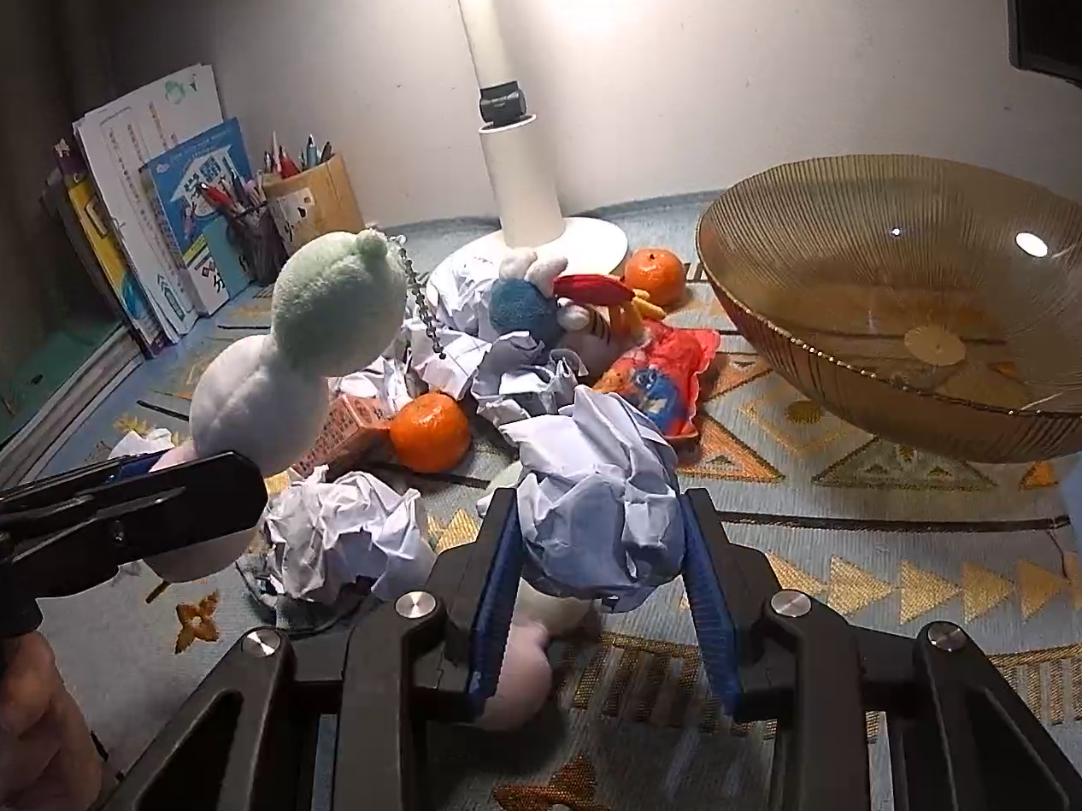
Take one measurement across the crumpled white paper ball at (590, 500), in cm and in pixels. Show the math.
True size ≈ 3.3 cm
Edge pixels: (518, 510), (678, 488)
Apparent size = √((678 − 518)² + (510 − 488)²) = 162 px
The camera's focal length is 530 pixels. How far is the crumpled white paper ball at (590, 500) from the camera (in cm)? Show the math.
Distance = focal length × true size / apparent size = 530 × 3.3 / 162 = 10.8 cm
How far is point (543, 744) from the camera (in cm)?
14.0
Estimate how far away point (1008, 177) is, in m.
0.261
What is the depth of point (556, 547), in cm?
10.0
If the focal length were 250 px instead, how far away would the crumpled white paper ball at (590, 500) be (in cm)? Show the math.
Distance = focal length × true size / apparent size = 250 × 3.3 / 162 = 5.1 cm
